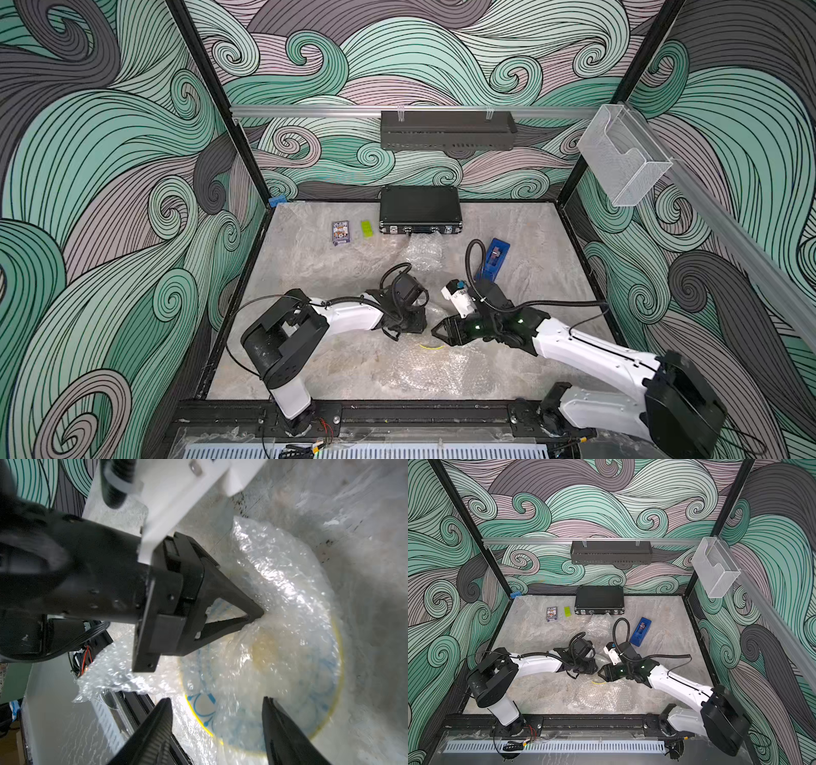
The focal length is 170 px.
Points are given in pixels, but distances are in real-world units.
Query: Based on this photo, what's the distance between pixel (380, 596) and pixel (391, 582)? Roughly is fine.
Result: 1 centimetre
Query: Based on this photo, what's the distance between pixel (155, 620) and pixel (153, 494)? Roughly is fine.
Result: 6 centimetres
Query: Based on this photo, what's the distance between pixel (402, 670) and pixel (264, 695)? Roughly is fine.
Result: 10 centimetres
Query: How far back from the lens is pixel (153, 494)? Roughly is fine.
Result: 8 centimetres
Query: How much farther away does pixel (64, 665) sit than pixel (391, 582)? Roughly is fine.
Result: 33 centimetres
Query: Depth reading at pixel (380, 596)? Roughly is fine.
Result: 13 centimetres
